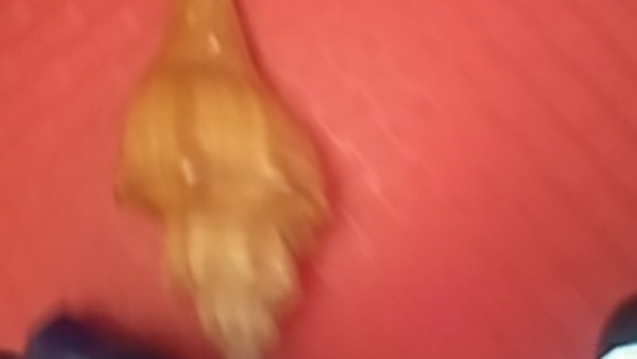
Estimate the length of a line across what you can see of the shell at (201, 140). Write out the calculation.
True size ~ 2.9 cm
Edges: (119, 177), (281, 105)
Size in the image = sqrt((281 - 119)**2 + (177 - 105)**2) = 177 px
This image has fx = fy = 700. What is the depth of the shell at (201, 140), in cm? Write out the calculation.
Depth = focal length * true size / size in the image = 700 * 2.9 / 177 = 11.5 cm
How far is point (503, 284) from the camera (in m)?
0.12
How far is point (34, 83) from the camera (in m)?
0.13
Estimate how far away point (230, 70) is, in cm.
11.6
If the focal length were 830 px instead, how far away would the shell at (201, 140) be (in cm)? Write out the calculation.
Depth = focal length * true size / size in the image = 830 * 2.9 / 177 = 13.6 cm
